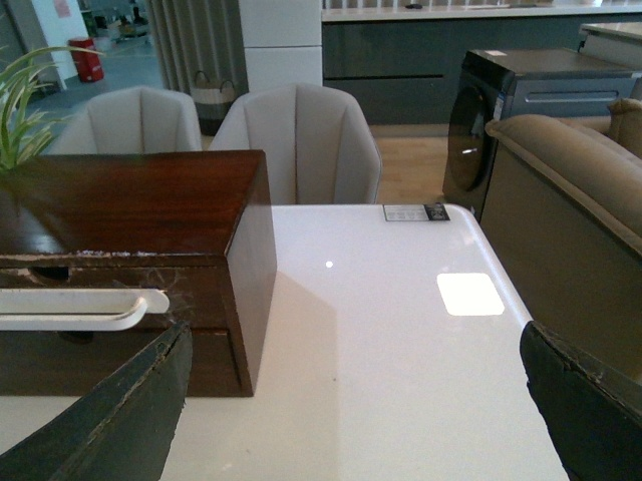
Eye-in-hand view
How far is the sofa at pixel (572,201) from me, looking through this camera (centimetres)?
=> roughly 123.4 centimetres
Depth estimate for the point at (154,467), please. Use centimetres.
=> roughly 8.3 centimetres
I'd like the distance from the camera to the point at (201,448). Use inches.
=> roughly 17.0 inches
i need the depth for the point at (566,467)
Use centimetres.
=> roughly 8.5 centimetres
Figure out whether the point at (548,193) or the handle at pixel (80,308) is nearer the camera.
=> the handle at pixel (80,308)
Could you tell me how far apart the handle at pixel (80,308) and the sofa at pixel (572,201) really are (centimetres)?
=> roughly 134.0 centimetres
